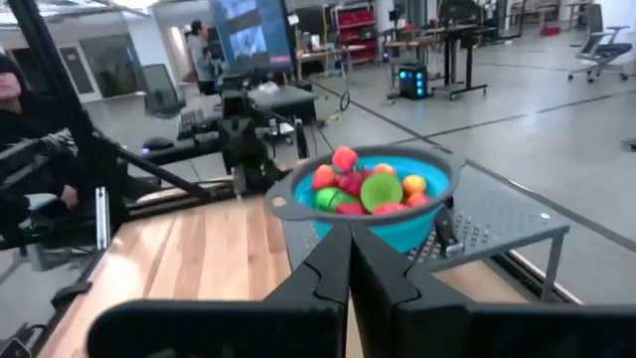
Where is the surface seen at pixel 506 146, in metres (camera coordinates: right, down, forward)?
(1.834, -0.328, 3.146)

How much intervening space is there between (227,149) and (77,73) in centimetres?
484.9

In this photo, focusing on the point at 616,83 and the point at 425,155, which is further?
the point at 616,83

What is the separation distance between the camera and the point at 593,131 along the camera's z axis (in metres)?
3.18

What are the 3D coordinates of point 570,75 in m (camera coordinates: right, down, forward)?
(4.061, -1.695, 5.159)

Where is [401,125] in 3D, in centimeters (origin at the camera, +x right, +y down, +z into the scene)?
(105.9, -69.5, 412.9)

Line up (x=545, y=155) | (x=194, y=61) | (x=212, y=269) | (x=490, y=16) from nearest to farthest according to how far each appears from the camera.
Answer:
1. (x=212, y=269)
2. (x=545, y=155)
3. (x=194, y=61)
4. (x=490, y=16)

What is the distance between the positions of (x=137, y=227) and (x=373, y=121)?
393.3 centimetres

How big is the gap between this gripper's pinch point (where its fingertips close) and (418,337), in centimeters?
6.0

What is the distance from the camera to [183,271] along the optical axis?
61.9 cm

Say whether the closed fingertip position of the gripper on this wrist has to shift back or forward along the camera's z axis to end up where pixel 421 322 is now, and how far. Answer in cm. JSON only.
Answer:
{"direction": "back", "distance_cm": 6.0}

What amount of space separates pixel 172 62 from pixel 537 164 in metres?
4.40

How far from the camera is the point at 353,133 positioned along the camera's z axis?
160.97 inches

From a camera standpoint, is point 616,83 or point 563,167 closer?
point 563,167

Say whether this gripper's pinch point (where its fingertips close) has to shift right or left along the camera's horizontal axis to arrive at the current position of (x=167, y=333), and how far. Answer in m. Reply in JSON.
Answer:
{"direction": "left", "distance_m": 0.028}

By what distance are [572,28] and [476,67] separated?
1.90 meters

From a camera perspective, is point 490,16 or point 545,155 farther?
point 490,16

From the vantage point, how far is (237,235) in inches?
28.22

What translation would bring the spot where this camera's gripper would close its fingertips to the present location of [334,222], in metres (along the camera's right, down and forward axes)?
(0.004, 0.022, 0.204)

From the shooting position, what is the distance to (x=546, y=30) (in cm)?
610.6

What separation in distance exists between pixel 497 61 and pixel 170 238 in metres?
7.01

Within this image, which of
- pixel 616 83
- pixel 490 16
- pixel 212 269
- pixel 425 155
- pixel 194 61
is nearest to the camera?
pixel 425 155

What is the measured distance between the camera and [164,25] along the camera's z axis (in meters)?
4.17

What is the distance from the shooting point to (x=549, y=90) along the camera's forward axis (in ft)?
15.46

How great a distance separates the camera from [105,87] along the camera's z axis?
435.2cm

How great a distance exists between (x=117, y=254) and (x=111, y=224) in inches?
5.32

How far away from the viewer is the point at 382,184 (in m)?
0.38
